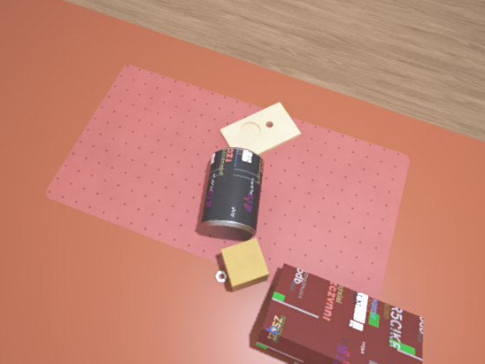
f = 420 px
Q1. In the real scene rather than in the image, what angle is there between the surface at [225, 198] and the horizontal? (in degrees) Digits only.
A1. 11

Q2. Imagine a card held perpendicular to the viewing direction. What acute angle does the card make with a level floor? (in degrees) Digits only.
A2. 22

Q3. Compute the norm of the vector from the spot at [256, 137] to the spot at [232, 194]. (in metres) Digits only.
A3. 0.143

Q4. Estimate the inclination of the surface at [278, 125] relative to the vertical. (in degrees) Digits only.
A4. 89

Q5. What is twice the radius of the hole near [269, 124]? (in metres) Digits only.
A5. 0.012

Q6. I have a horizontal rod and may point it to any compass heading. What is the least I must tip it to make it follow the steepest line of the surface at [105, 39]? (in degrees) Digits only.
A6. 0

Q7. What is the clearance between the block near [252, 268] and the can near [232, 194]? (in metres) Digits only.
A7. 0.006

